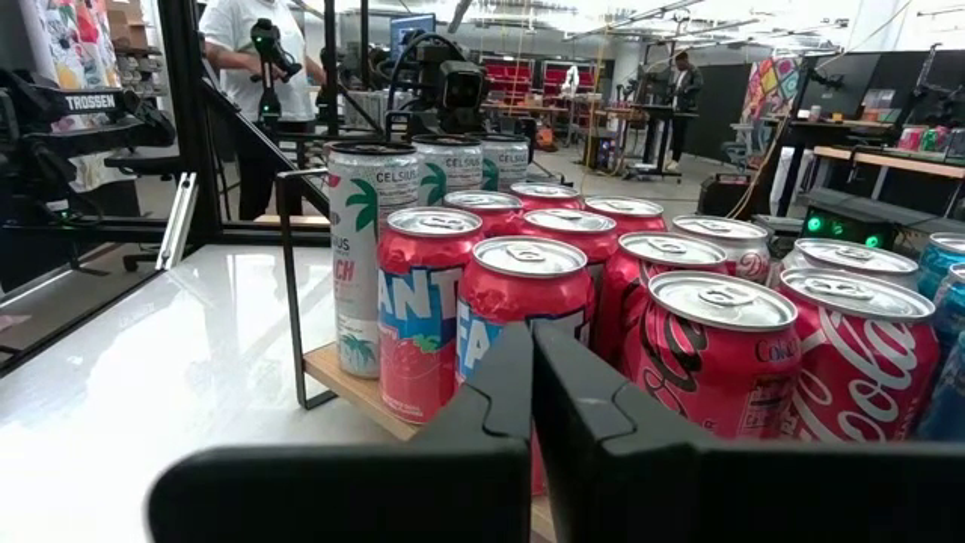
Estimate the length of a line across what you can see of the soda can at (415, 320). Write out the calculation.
Actual size: about 12.6 cm
Edges: (398, 415), (436, 209)
Apparent size = sqrt((436 - 398)^2 + (415 - 209)^2) = 209 px
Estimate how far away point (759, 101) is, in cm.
485.4
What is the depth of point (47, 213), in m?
0.729
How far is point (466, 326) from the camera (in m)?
0.234
